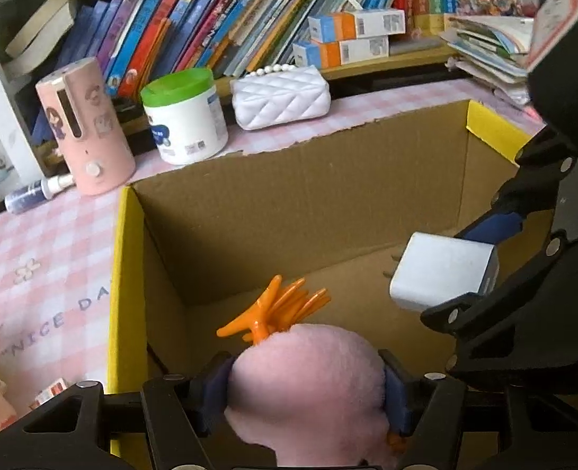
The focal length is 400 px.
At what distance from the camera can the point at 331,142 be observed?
245 millimetres

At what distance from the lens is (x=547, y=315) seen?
9.5 cm

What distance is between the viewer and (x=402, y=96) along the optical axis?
0.560 meters

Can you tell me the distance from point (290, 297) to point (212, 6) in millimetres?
544

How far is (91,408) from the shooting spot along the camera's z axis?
3.07 inches

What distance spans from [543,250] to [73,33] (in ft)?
2.080

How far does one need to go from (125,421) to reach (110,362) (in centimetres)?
4.5

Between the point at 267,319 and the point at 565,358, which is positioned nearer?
the point at 565,358

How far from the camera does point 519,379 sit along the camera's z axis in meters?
0.094

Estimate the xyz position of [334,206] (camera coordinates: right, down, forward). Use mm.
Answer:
(32, -20, 275)

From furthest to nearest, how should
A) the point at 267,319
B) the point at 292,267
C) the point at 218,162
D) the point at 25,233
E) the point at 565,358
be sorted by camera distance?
the point at 25,233, the point at 292,267, the point at 218,162, the point at 267,319, the point at 565,358

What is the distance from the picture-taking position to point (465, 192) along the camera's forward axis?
0.965 ft

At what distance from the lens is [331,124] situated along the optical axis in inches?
20.07

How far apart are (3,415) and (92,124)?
0.334 meters

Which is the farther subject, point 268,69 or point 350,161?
point 268,69

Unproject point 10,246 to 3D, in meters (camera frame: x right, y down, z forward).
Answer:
(-0.365, 0.008, 0.427)

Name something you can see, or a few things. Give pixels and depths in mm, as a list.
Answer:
- open cardboard box (305,184): 257 mm
- pink plush toy (305,375): 113 mm
- green-lidded jar (186,115): 440 mm
- white quilted purse (281,97): 486 mm
- pink dispenser (85,126): 414 mm

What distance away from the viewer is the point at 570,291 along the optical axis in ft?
0.295
